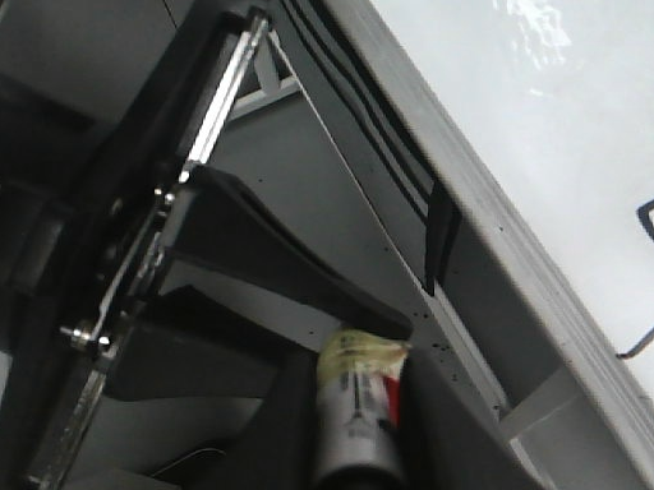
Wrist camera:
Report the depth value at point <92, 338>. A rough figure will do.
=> 158 millimeters.
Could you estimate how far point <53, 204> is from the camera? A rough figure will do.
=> 143 millimeters.
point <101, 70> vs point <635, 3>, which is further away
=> Point <101, 70>.
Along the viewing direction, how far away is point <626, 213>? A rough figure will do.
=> 226 millimeters.
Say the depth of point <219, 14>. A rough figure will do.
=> 169 millimeters.
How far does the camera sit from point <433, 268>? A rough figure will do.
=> 606 millimeters.
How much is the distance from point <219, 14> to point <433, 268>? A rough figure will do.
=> 465 millimeters.
